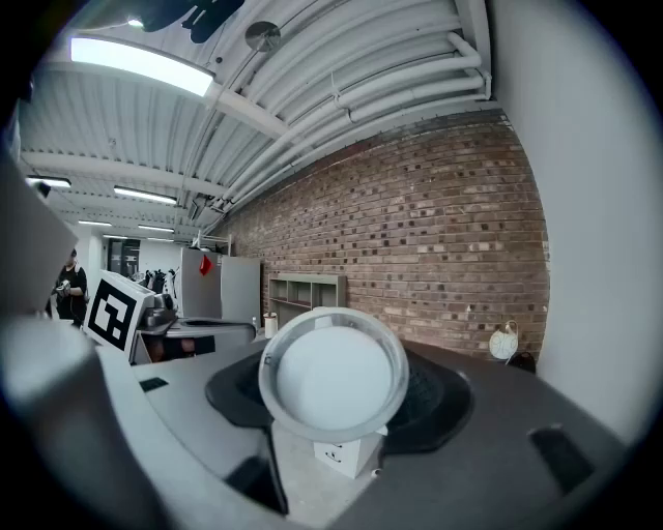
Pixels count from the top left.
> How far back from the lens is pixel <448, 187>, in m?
About 0.824 m.
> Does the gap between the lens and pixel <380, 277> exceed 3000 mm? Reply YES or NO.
NO.
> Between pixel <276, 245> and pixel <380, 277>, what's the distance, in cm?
About 131.4 cm.
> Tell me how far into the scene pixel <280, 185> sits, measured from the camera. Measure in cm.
About 187.7 cm.
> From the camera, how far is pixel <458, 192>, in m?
About 0.787 m.
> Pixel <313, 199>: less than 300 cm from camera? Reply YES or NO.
YES.
